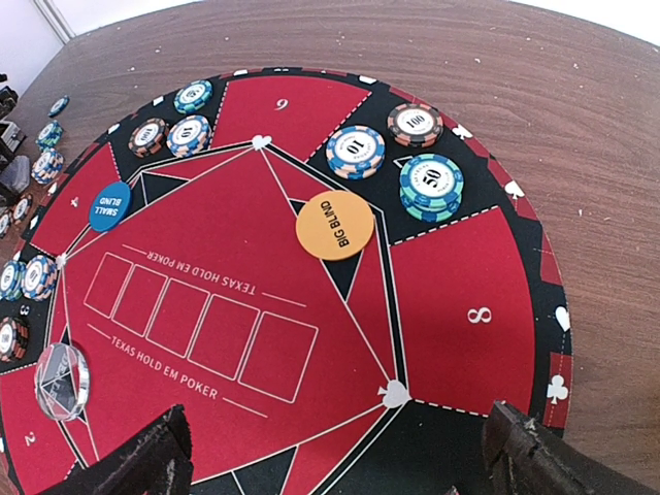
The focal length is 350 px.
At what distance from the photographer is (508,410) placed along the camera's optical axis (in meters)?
0.082

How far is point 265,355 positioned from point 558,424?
0.173m

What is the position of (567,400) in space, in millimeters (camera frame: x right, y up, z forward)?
(131, -88, 153)

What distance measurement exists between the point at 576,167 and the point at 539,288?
10.9cm

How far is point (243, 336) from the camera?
0.197 meters

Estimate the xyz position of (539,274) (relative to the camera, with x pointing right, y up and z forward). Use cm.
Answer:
(12.4, -1.8, 18.7)

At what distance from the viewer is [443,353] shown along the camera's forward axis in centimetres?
17.8

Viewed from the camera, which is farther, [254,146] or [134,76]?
[134,76]

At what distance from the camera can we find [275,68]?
30.3cm

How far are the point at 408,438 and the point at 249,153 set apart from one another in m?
0.223

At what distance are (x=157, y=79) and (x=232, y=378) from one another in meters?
0.340

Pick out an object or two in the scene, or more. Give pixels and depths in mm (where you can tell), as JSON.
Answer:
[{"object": "mat", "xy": [469, 278], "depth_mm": 193}, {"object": "blue button", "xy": [110, 205], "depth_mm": 255}, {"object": "orange button", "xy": [334, 226], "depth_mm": 216}, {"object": "clear faceted disc", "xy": [63, 380]}]

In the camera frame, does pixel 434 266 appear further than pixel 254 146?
No

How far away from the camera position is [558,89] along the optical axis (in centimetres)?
25.4

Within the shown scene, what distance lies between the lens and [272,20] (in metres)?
0.357

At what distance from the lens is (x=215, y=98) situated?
0.972 ft

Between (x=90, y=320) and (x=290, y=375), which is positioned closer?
(x=290, y=375)

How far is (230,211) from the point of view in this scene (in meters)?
0.236
